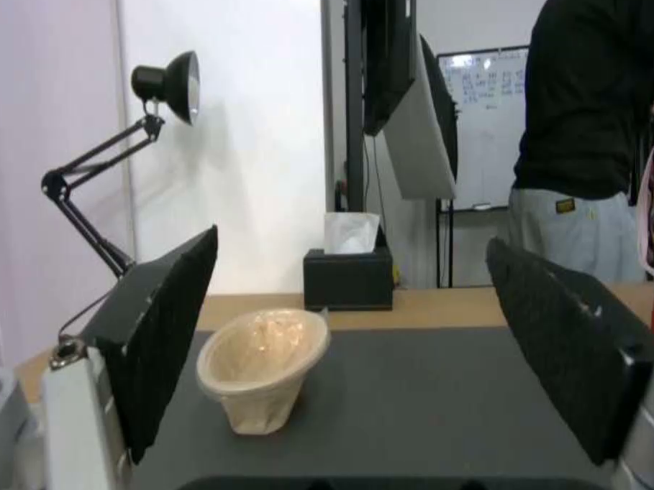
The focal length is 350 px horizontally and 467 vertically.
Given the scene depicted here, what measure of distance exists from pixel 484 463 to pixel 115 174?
97.2 centimetres

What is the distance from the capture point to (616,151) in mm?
1056

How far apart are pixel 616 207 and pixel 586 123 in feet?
0.70

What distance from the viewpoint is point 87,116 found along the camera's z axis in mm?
919

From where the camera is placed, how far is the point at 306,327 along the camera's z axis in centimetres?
50.8

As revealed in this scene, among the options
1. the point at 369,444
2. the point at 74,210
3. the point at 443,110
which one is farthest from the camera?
the point at 443,110

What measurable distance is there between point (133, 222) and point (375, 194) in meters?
2.23

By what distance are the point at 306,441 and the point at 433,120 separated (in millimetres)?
1617

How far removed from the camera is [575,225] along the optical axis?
1.11m

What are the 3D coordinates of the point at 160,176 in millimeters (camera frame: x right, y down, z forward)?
(-451, -139, 945)

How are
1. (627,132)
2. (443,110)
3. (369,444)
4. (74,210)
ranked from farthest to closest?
(443,110) > (627,132) > (74,210) > (369,444)

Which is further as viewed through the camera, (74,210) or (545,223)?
(545,223)

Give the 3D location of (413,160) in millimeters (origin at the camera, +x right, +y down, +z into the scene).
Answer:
(482, -353, 1981)

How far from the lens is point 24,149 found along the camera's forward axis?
93.6cm

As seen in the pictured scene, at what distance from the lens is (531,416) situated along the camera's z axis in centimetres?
39.5

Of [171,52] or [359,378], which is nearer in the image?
[359,378]

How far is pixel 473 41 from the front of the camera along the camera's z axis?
2.78 meters

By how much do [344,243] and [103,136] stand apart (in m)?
0.67

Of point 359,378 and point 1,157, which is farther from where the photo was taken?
point 1,157

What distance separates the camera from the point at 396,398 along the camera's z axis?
44.7 centimetres

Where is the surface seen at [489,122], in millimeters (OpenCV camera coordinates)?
(1244, -703, 2707)

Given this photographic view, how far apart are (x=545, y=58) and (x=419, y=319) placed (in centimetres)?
86.3

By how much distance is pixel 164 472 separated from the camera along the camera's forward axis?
348 millimetres
